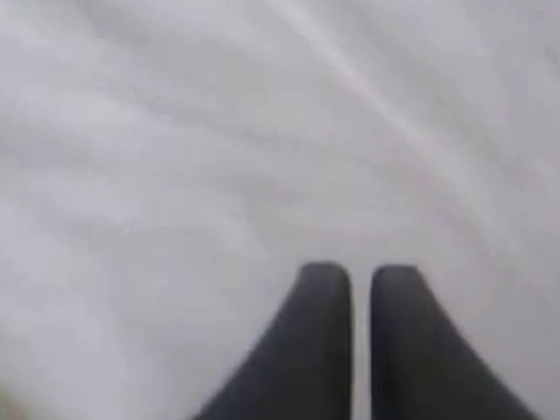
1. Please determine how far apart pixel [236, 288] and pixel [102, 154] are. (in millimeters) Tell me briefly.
Straight-line distance, pixel [236, 288] to pixel [102, 154]: 33 millimeters.
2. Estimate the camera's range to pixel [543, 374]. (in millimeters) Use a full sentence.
Pixel [543, 374] has a depth from the camera of 185 millimeters.
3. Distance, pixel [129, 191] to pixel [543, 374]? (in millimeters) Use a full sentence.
The segment joining pixel [129, 191] and pixel [543, 374] has a length of 87 millimeters.
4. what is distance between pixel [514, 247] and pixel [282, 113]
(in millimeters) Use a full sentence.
Between pixel [514, 247] and pixel [282, 113], the distance is 52 millimeters.
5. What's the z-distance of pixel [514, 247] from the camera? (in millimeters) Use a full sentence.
The distance between the lens and pixel [514, 247] is 178 millimeters.
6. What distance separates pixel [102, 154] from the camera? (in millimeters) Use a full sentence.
Along the camera's viewing axis, pixel [102, 154] is 161 millimeters out.
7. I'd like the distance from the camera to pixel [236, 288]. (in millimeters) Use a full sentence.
Relative to the camera, pixel [236, 288] sits at a depth of 170 millimeters.
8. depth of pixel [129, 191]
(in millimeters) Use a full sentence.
The range from the camera to pixel [129, 191] is 163 millimeters.
